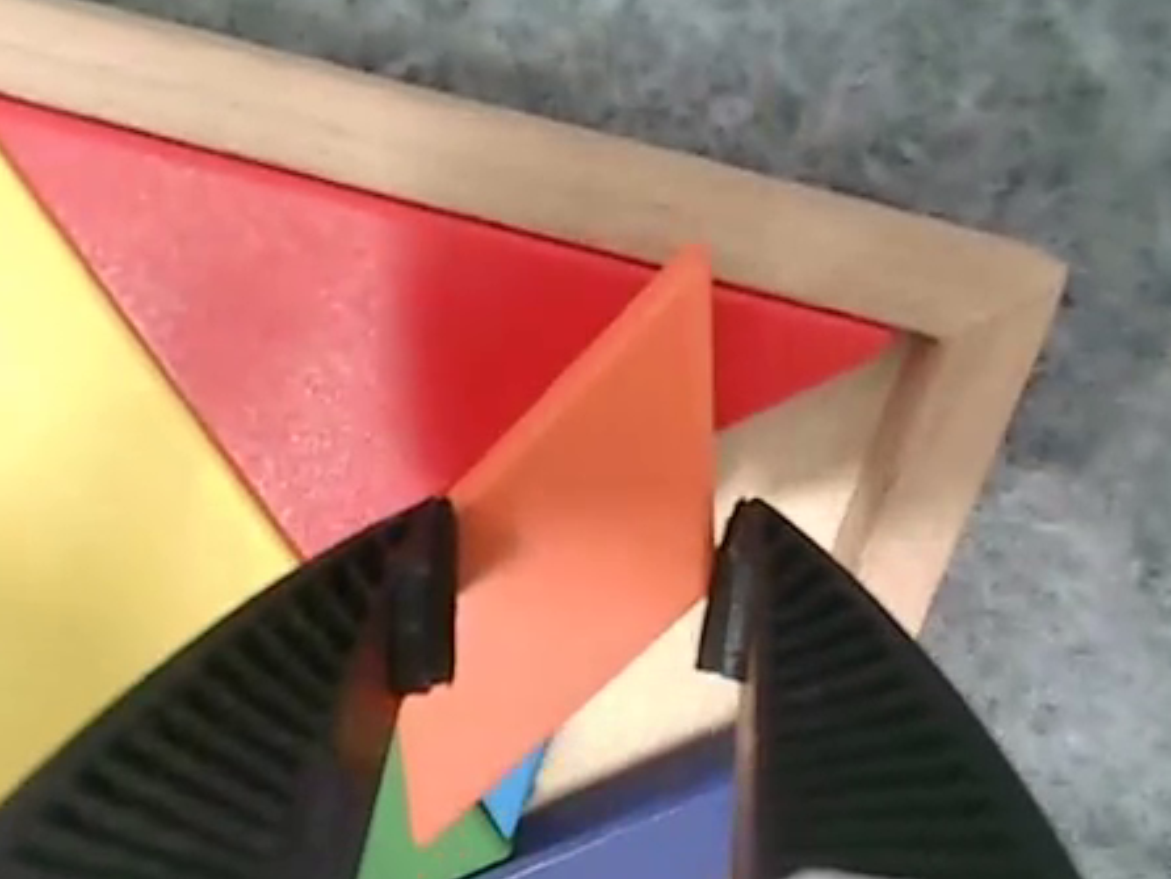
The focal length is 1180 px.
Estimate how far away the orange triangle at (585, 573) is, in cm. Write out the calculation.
Actual size ≈ 2.5 cm
Opposite edges: (474, 466), (653, 639)
Size in the image = √((653 - 474)² + (639 - 466)²) = 249 px
Depth = focal length · actual size / size in the image = 1180 · 2.5 / 249 = 11.8 cm
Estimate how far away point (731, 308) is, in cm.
11.8
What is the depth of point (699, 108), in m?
0.120
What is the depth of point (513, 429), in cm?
12.0
